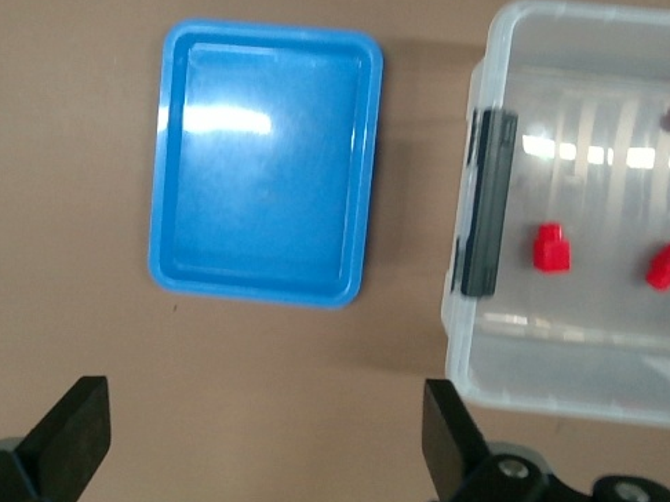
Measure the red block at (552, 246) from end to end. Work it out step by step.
Real size ~ 5.9 cm
Opposite edges: (552, 222), (552, 272)
Size in pixels = 272 - 222 = 50 px
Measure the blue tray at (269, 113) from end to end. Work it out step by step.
Real size ~ 32.8 cm
Opposite edges: (250, 297), (275, 27)
Size in pixels = sqrt((275 - 250)**2 + (297 - 27)**2) = 271 px
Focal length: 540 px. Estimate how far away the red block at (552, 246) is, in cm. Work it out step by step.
Depth = focal length * real size / size in pixels = 540 * 5.9 / 50 = 63.7 cm
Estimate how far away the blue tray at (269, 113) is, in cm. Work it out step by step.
Depth = focal length * real size / size in pixels = 540 * 32.8 / 271 = 65.4 cm
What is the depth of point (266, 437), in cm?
70.1
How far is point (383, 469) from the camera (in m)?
0.697
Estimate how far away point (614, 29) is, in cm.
49.3
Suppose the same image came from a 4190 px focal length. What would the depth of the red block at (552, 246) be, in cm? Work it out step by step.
Depth = focal length * real size / size in pixels = 4190 * 5.9 / 50 = 494.4 cm
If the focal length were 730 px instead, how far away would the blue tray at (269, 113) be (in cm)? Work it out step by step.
Depth = focal length * real size / size in pixels = 730 * 32.8 / 271 = 88.4 cm
